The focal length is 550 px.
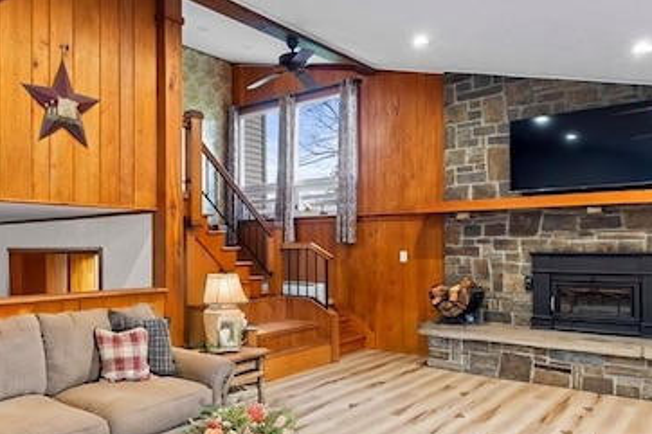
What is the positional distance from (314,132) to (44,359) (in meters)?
5.68

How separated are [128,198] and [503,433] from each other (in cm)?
334

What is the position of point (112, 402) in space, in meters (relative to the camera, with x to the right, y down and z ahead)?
(-1.16, 1.01, 2.80)

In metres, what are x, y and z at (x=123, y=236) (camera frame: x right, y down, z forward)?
(-1.79, 0.17, 4.66)

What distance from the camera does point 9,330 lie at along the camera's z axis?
115 inches

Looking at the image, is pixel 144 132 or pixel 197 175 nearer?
pixel 144 132

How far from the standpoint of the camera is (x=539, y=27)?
4.30 meters

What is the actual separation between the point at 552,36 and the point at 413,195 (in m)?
2.96

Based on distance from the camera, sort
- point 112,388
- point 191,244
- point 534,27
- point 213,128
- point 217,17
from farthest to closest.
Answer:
point 213,128 → point 217,17 → point 191,244 → point 534,27 → point 112,388

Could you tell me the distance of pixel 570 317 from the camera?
625 centimetres

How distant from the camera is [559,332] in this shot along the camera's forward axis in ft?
20.3

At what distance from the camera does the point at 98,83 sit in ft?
13.2

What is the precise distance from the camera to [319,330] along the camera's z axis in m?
6.43

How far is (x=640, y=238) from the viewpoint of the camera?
19.7 feet

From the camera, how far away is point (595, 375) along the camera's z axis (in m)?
5.62

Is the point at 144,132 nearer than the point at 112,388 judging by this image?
No

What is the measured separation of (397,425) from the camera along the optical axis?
429cm

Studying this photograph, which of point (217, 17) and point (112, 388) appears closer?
point (112, 388)

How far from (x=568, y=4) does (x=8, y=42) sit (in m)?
3.51

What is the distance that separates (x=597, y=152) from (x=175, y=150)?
13.6 ft

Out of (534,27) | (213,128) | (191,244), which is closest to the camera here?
(534,27)

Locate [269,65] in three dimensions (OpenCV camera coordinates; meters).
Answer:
(-0.91, -2.28, 8.56)

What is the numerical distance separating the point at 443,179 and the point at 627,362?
2697 mm
